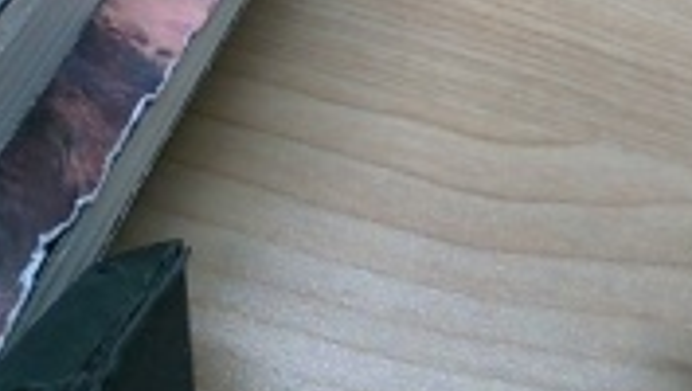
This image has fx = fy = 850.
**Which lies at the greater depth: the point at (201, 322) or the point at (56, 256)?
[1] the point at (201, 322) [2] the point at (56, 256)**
1

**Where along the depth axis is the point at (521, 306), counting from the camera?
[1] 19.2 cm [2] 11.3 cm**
2

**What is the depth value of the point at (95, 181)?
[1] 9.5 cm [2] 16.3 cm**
1

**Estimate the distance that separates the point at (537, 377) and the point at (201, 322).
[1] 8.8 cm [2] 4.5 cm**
2

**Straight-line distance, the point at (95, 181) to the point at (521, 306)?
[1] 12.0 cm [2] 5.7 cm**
2

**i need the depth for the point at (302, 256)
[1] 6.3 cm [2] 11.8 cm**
2

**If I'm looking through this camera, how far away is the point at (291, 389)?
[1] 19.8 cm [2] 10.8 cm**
2

